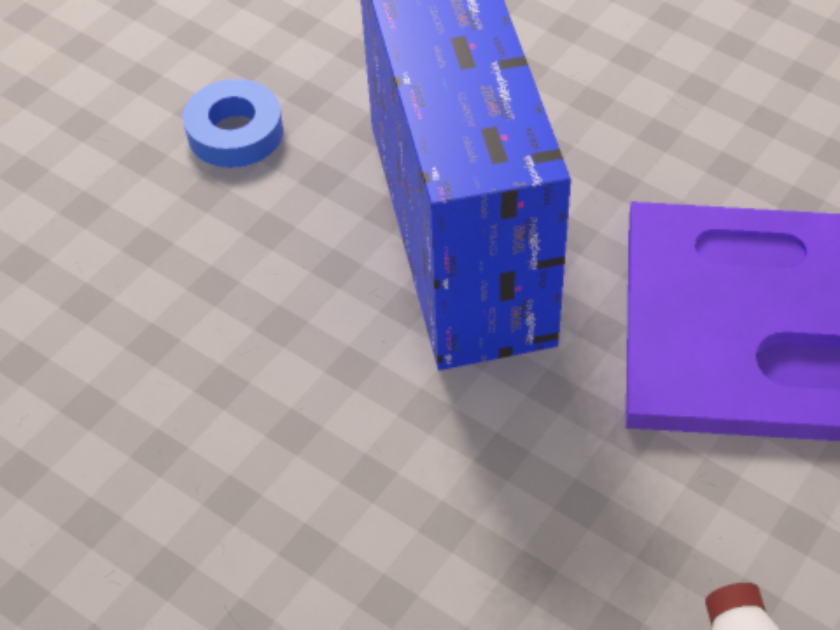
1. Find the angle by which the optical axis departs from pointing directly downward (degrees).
37
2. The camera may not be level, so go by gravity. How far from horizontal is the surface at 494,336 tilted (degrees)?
90
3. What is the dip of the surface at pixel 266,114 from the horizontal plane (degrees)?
0
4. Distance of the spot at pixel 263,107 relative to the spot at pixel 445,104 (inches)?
9.1
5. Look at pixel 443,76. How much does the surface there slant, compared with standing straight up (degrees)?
90
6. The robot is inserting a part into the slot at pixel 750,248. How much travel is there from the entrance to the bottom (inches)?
0.2
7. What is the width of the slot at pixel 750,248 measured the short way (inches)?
1.1
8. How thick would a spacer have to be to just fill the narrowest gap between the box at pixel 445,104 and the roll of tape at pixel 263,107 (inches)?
2.4
